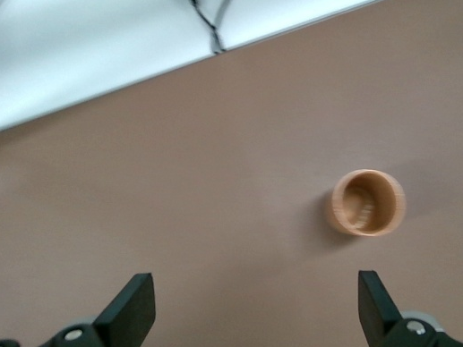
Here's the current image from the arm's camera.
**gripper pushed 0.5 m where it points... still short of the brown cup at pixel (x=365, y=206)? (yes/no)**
no

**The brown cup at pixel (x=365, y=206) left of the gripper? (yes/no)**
no

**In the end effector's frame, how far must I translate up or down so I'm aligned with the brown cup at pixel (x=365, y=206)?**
down 0.065 m

